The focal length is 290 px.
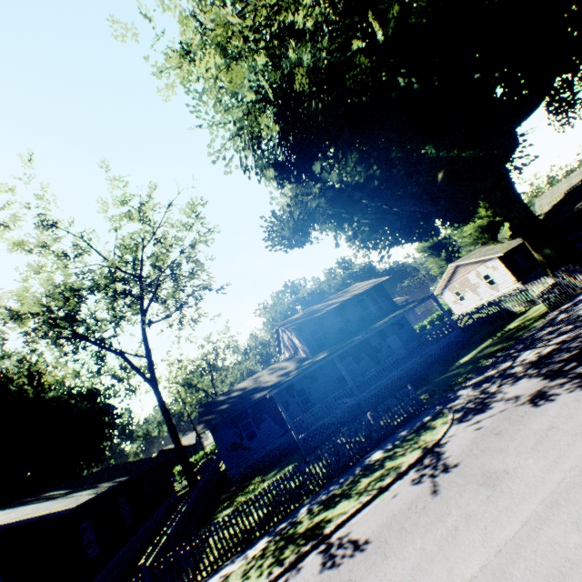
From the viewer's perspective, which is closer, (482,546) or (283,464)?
(482,546)

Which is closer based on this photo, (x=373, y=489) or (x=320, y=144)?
(x=373, y=489)

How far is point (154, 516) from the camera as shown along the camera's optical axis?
2300 centimetres

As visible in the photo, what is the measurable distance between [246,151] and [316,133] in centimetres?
538

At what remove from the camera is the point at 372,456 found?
11.7m

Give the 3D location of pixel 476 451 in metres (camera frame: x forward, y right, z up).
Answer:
(8.08, 5.14, -4.46)

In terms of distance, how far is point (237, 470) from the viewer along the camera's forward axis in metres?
21.7

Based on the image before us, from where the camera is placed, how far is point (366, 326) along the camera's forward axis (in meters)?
26.1

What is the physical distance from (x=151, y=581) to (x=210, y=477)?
726 inches

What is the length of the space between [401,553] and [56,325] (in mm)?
30356

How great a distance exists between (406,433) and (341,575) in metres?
6.49

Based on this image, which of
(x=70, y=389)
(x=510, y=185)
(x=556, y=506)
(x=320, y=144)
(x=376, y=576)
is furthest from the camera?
(x=70, y=389)

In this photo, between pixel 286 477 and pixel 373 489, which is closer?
pixel 373 489

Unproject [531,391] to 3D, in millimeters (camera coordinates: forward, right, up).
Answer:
(9430, 7794, -3256)

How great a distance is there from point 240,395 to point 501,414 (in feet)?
66.0

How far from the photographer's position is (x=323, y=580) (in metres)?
6.71

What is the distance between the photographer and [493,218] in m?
35.9

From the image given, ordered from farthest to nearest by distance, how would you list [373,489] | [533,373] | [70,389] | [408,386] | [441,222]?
[70,389]
[441,222]
[408,386]
[533,373]
[373,489]

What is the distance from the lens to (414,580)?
5320 mm

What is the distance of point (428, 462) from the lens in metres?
9.00

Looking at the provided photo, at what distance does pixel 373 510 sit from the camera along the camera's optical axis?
8250 mm

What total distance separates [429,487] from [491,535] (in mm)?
2558

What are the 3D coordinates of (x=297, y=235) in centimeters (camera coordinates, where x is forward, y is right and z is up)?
(2494, 58, 479)
